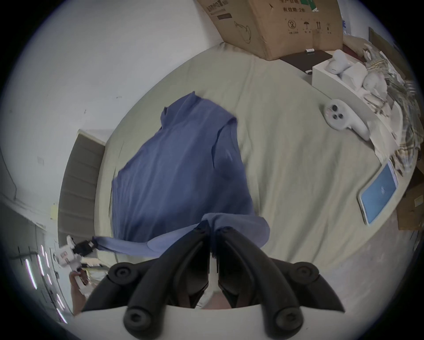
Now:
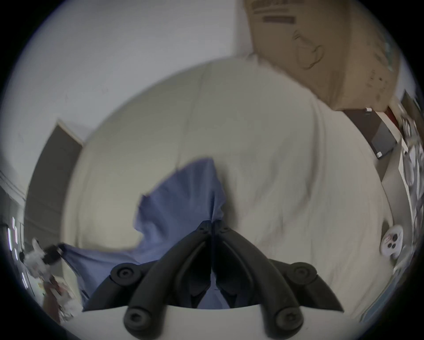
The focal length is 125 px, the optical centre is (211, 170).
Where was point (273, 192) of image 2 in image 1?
[224, 104]
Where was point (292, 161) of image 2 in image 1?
[233, 90]
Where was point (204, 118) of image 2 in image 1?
[191, 89]
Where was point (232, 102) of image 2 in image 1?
[205, 77]
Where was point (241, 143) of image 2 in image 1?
[209, 92]
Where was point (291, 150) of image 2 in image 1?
[233, 86]
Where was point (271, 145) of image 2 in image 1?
[223, 88]
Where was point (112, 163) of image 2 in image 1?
[141, 131]
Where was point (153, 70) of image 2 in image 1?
[152, 72]
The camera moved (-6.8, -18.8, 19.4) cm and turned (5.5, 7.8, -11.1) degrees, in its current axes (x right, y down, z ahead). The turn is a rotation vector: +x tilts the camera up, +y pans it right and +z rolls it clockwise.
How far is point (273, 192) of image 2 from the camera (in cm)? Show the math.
In image 1: (224, 104)
Lens distortion: too large to triangulate
Depth by eye ~ 16.6 cm
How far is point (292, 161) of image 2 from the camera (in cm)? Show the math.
In image 1: (233, 90)
Lens distortion: too large to triangulate
Depth by eye ~ 17.8 cm
